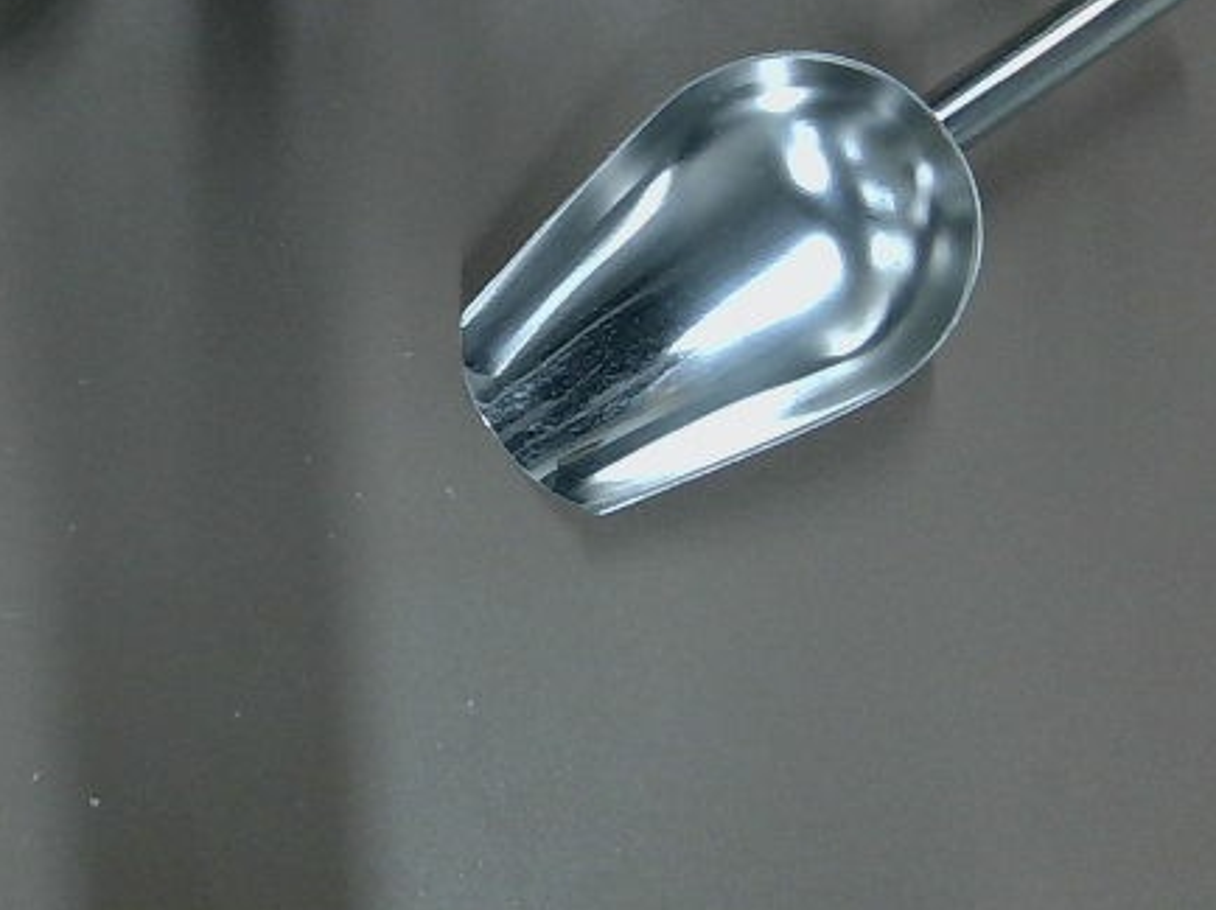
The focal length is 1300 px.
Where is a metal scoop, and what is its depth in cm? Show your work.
Position in the image: (763, 259)
Endpoints: (765, 57), (977, 269)
Apparent size = √((977 - 765)² + (269 - 57)²) = 300 px
Physical size ≈ 7.8 cm
Distance from the camera = focal length · physical size / apparent size = 1300 · 7.8 / 300 = 33.8 cm
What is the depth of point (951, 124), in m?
0.340
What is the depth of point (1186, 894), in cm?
37.4
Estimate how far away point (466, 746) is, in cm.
38.5
